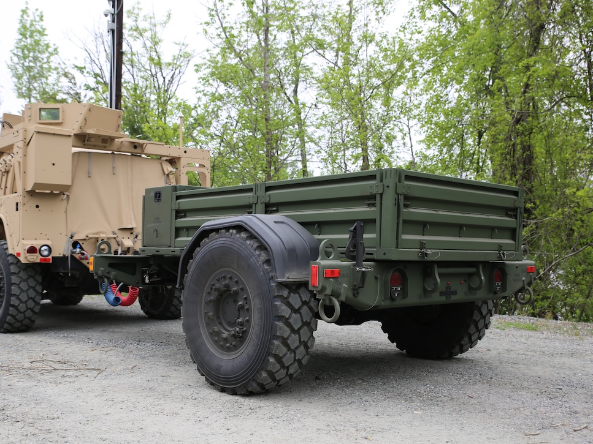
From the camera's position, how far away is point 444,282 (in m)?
4.84

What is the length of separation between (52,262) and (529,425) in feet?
20.7

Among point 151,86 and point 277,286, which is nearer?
point 277,286

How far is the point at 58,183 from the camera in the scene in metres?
7.73

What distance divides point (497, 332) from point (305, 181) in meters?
4.78

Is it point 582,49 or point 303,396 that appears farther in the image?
point 582,49

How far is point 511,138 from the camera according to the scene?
14.5 meters

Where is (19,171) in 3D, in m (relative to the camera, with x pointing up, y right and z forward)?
(0.66, -3.61, 7.84)

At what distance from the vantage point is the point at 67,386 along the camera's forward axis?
4.85 m

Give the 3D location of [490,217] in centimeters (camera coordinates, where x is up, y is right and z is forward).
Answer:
(4, 168, 523)

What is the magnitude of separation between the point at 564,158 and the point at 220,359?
38.0ft

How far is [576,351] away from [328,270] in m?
4.19

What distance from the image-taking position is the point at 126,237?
8565mm

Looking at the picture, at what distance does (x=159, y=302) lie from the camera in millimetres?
9412

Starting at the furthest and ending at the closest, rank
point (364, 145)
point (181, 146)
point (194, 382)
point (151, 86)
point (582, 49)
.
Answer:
point (151, 86), point (364, 145), point (582, 49), point (181, 146), point (194, 382)

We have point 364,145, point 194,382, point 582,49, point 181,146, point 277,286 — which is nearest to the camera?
point 277,286

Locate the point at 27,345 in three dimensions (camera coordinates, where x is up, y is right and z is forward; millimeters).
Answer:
(-1418, -3098, 6927)

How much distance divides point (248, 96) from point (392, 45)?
15.9 feet

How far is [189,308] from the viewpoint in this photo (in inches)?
200

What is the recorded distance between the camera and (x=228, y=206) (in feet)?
17.9

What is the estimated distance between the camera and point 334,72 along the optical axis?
18057 millimetres

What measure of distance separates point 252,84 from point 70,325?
11411 mm
